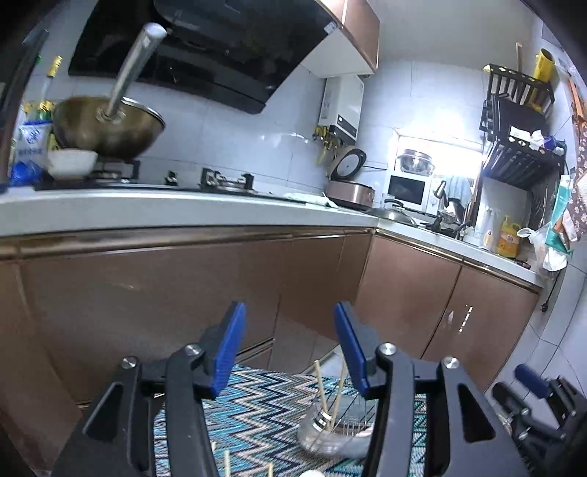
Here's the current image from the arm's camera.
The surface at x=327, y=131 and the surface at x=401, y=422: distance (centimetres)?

150.2 cm

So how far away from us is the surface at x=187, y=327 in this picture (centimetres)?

38.5 cm

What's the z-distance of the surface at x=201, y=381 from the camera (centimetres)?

6.4 cm

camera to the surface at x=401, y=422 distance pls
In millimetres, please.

44 mm

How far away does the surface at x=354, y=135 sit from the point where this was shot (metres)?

1.431 m

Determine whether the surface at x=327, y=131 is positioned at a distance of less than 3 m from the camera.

yes

